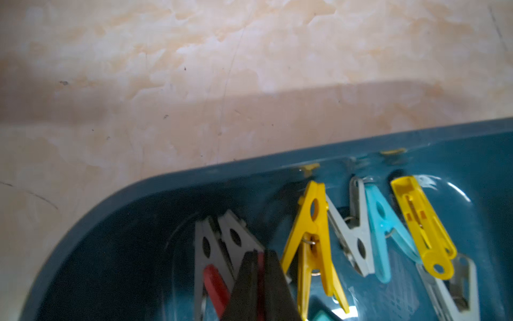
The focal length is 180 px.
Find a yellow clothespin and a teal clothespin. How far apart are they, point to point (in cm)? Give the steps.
Yellow clothespin: at (435, 245), depth ≈ 10.7 cm
Teal clothespin: at (385, 223), depth ≈ 11.5 cm
Offset across the image ≈ 2.7 cm
Depth offset = 11.5 − 10.7 = 0.8 cm
Straight-line distance = √(offset across the image² + depth offset²) = √(2.7² + 0.8²) = 2.8 cm
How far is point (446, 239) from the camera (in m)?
0.111
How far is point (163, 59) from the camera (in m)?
0.138
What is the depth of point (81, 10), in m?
0.140
